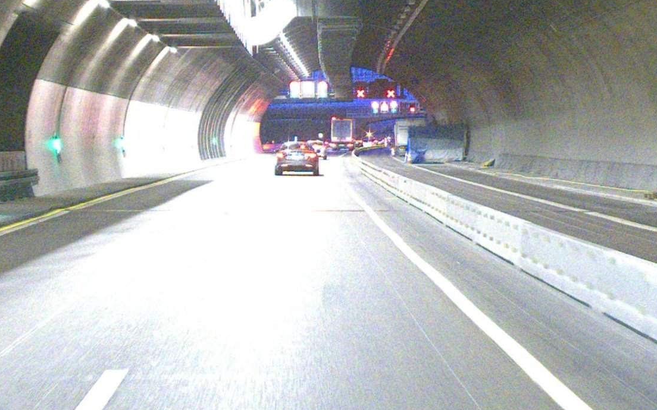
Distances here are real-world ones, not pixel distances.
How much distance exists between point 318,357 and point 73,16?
116 feet

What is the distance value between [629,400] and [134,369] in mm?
3371

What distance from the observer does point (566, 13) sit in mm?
66772

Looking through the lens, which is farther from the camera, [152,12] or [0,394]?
[152,12]

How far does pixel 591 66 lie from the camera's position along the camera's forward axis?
232 feet

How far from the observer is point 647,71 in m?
59.9

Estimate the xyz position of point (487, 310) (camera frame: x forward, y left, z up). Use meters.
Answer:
(18.23, -1.42, -0.94)

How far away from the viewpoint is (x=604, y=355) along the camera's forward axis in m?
14.5

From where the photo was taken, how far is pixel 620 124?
67345mm

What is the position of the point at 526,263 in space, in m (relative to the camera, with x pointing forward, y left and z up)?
(25.12, -2.43, -0.72)

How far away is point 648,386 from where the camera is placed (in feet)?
41.3

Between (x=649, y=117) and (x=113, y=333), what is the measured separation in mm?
47060

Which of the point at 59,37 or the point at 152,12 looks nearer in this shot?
the point at 59,37

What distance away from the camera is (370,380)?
1280cm

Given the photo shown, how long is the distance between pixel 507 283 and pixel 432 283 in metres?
0.87

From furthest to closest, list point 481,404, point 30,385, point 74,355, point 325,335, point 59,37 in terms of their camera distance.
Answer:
point 59,37
point 325,335
point 74,355
point 30,385
point 481,404

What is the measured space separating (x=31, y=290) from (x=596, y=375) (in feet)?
27.4

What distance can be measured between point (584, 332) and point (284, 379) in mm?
3924

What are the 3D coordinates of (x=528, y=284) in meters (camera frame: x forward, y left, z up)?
(21.36, -2.09, -0.82)

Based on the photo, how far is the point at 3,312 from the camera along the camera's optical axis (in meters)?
17.7

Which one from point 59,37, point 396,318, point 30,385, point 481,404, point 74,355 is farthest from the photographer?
point 59,37

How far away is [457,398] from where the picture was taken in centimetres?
1193
